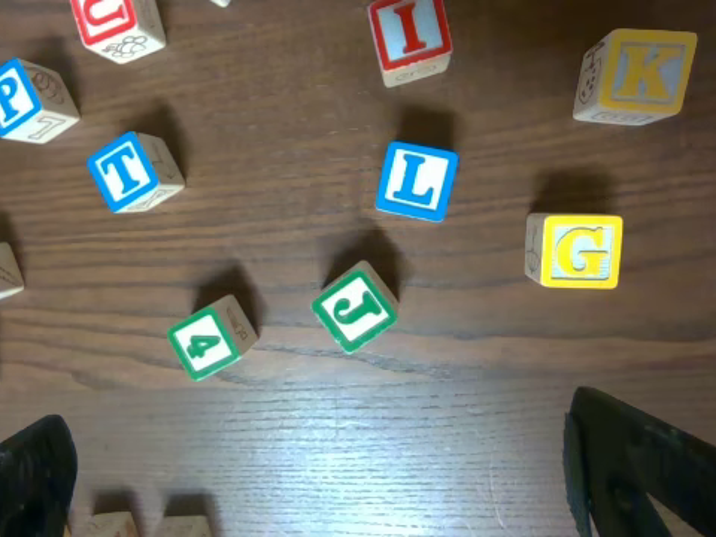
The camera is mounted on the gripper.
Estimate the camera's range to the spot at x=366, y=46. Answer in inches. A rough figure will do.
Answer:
9
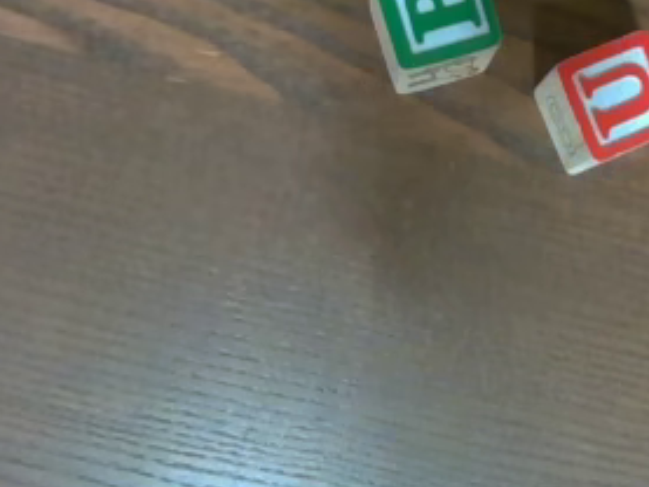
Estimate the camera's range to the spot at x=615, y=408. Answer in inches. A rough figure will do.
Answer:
9
